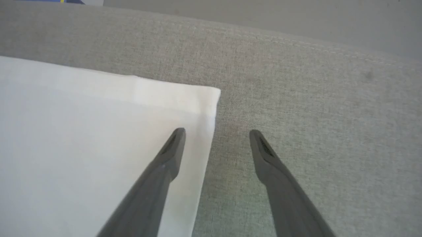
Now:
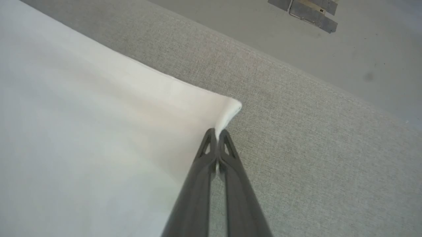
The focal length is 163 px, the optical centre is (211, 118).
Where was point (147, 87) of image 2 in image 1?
[108, 110]
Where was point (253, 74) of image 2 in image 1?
[233, 59]
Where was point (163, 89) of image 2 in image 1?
[126, 108]
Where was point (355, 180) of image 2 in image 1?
[393, 163]
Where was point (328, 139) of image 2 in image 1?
[348, 118]
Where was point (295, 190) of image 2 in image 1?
[316, 193]
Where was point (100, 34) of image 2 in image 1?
[45, 62]
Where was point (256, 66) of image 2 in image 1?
[234, 47]
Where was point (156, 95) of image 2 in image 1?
[119, 118]
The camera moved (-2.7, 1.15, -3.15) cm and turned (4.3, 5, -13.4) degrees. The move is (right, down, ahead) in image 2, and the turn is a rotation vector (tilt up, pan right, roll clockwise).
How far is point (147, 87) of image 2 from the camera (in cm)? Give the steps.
In image 1: (108, 110)
Lens distortion: small
With the camera's turn undone = (108, 110) rotated by (-4.3, -5, 13.4) degrees = (91, 95)
Shift in x = 91 - 147 = -56 px
Pixels from centre = 91 - 211 = -120 px
Depth = (focal length × move right - pixels from centre × move ahead) / shift = (163 × (-2.7) - (-120) × (-3.15)) / (-56) = (-440.1 - 378) / (-56) = -818.1 / (-56) = 14.6 cm
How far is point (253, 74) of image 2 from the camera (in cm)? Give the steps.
In image 1: (233, 59)
Lens distortion: small
With the camera's turn undone = (233, 59) rotated by (-4.3, -5, 13.4) degrees = (230, 78)
Shift in x = 230 - 253 = -23 px
Pixels from centre = 230 - 211 = 19 px
Depth = (focal length × move right - pixels from centre × move ahead) / shift = (163 × (-2.7) - 19 × (-3.15)) / (-23) = (-440.1 - (-59.85)) / (-23) = -380.25 / (-23) = 16.5 cm
